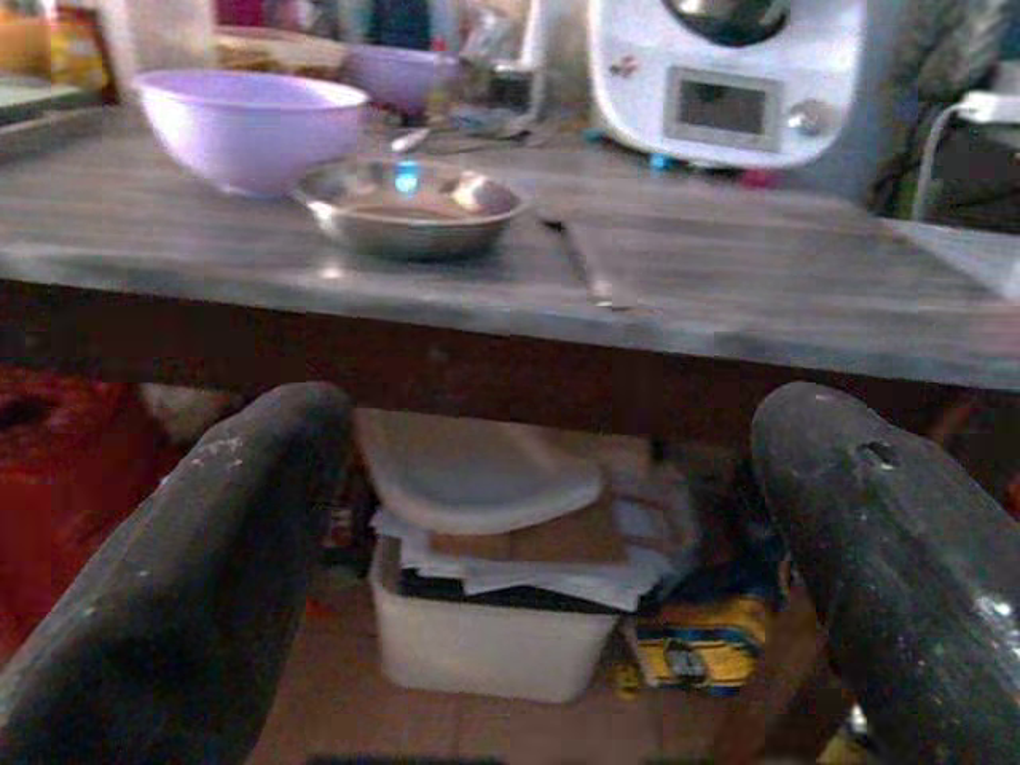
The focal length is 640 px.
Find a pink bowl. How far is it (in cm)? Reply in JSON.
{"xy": [246, 131], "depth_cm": 37.0}
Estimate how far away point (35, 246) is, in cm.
31.2
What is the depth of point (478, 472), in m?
0.816
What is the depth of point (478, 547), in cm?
76.4
